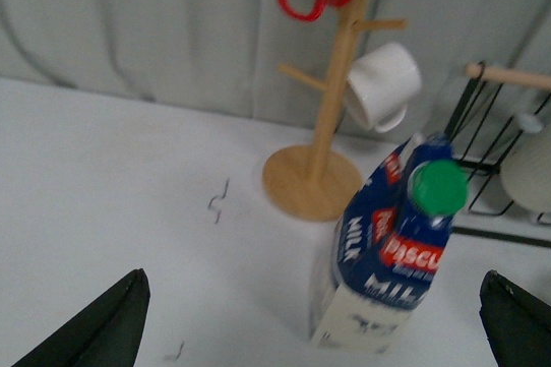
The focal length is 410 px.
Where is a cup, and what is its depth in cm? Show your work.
Location: (384, 79)
Opposite edges: (346, 109), (418, 70)
Size in pixels = √((418 - 346)² + (109 - 70)²) = 82 px
Real size ≈ 8.8 cm
Depth = focal length · real size / size in pixels = 410 · 8.8 / 82 = 44.0 cm
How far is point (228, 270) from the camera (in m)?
0.415
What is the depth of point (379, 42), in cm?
44.7
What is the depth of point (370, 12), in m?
0.426
